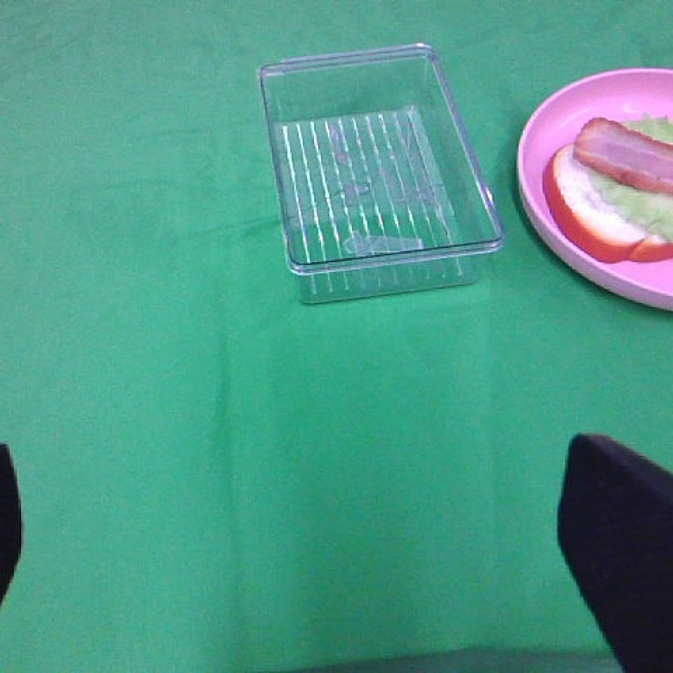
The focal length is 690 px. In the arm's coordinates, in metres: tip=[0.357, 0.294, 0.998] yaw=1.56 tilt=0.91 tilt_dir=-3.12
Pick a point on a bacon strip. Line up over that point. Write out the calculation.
Bacon strip: at (642, 161)
Going straight down, the gripper lands at: (298, 649)
Offset right in the image ≈ 0.235 m
Offset up in the image ≈ 0.295 m
Image right, in the arm's axes = (cos(yaw), sin(yaw)) = (cos(1.56), sin(1.56)) = (0.011, 1.000)
Image up, in the arm's axes = (-sin(yaw), cos(yaw)) = (-1.000, 0.011)
Move = offset right × image right + offset up × image up = 0.235 × (0.011, 1.000) + 0.295 × (-1.000, 0.011) = (-0.292, 0.238) m
Goal = tip + move = (0.357, 0.294) + (-0.292, 0.238) = (0.065, 0.532) m
Distance to move = √((-0.292)² + 0.238²) = 0.377 m
Lined up before the move (within 0.02 m)? 0.377 ≥ 0.02, so no
